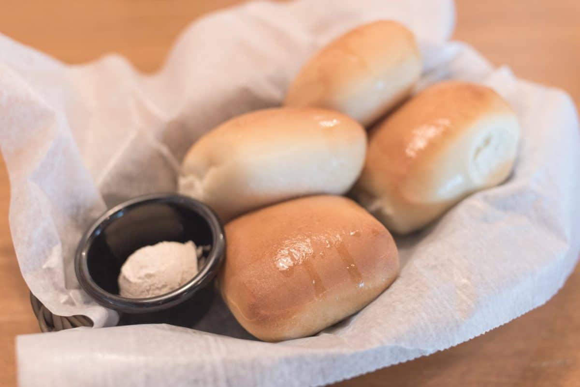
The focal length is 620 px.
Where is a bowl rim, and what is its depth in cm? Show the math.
Position in the image: (165, 297)
Endpoints: (78, 278), (224, 234)
Apparent size = √((224 − 78)² + (278 − 234)²) = 152 px
Real size ≈ 6.3 cm
Depth = focal length × real size ÷ apparent size = 620 × 6.3 ÷ 152 = 25.7 cm
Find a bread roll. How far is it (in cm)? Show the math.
Position in the image: (273, 158)
Endpoints: (179, 180), (365, 139)
Apparent size = √((365 − 179)² + (180 − 139)²) = 190 px
Real size ≈ 8.7 cm
Depth = focal length × real size ÷ apparent size = 620 × 8.7 ÷ 190 = 28.4 cm
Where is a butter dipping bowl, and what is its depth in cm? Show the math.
Position in the image: (143, 233)
Endpoints: (76, 273), (220, 222)
Apparent size = √((220 − 76)² + (273 − 222)²) = 153 px
Real size ≈ 6.8 cm
Depth = focal length × real size ÷ apparent size = 620 × 6.8 ÷ 153 = 27.6 cm
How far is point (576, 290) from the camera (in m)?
0.283
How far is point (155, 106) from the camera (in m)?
0.340
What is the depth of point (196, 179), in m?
0.298
